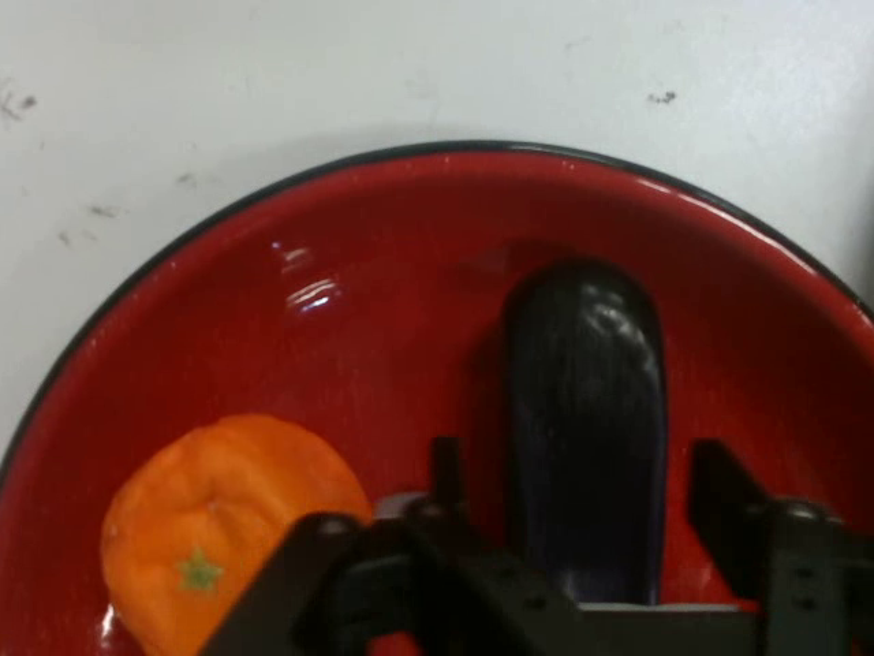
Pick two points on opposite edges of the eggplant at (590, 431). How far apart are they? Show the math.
Actual size ≈ 3.5 cm
Opposite edges: (510, 431), (667, 431)
Size in the image = 667 - 510 = 157 px
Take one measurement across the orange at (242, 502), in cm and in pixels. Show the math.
Actual size ≈ 6.4 cm
Opposite edges: (113, 602), (323, 440)
Size in the image = √((323 - 113)² + (602 - 440)²) = 265 px
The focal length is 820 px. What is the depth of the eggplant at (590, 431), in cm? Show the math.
Distance = focal length × actual size / size in the image = 820 × 3.5 / 157 = 18.3 cm
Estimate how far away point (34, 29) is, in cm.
25.2
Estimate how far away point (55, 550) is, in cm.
20.8
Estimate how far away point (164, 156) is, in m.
0.245
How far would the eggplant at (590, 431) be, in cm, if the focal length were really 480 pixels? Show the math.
Distance = focal length × actual size / size in the image = 480 × 3.5 / 157 = 10.7 cm
